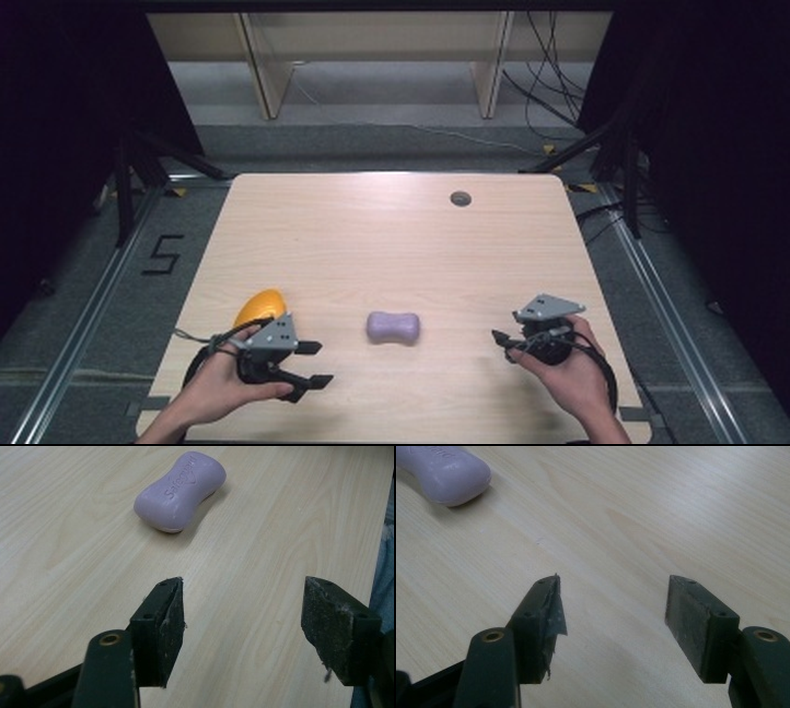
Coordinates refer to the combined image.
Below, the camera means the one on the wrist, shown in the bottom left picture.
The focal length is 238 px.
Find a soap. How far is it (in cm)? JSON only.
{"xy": [179, 491], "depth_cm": 19.7}
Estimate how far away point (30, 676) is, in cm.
14.9
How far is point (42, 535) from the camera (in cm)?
20.2
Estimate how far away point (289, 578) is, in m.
0.204
